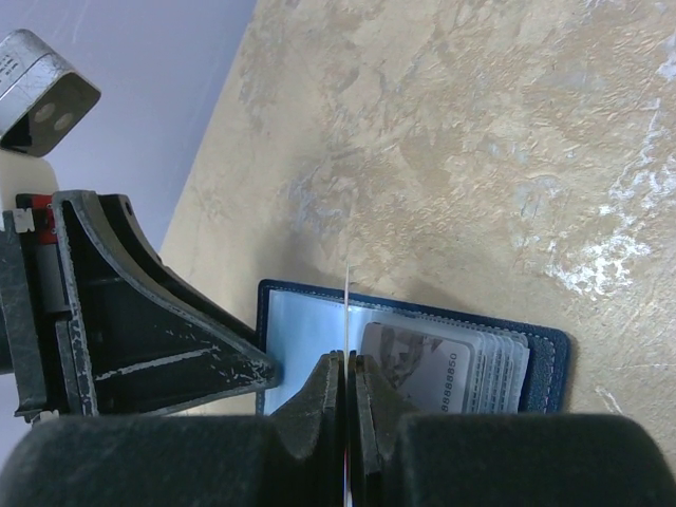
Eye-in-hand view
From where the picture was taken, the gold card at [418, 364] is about 0.168m away.
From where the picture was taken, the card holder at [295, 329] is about 0.216m away.
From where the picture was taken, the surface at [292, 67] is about 0.312m away.
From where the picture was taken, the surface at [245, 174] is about 0.338m away.
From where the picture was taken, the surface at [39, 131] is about 0.197m away.
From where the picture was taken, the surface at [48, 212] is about 0.187m away.
